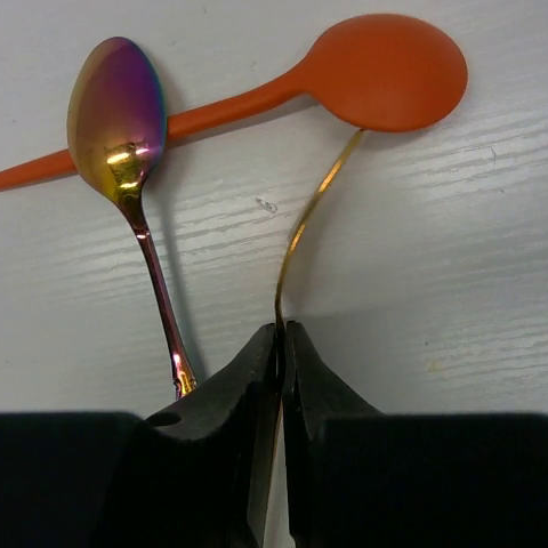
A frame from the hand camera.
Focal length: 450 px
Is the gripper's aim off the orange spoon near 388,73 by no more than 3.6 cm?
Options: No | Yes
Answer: No
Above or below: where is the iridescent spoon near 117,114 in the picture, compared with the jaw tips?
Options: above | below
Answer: above
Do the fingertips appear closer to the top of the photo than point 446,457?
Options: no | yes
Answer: yes
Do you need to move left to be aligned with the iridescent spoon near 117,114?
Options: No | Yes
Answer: Yes
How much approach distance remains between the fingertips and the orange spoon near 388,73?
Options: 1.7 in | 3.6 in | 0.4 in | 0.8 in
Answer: 1.7 in
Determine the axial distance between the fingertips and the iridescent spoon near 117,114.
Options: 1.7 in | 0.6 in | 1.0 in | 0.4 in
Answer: 1.7 in
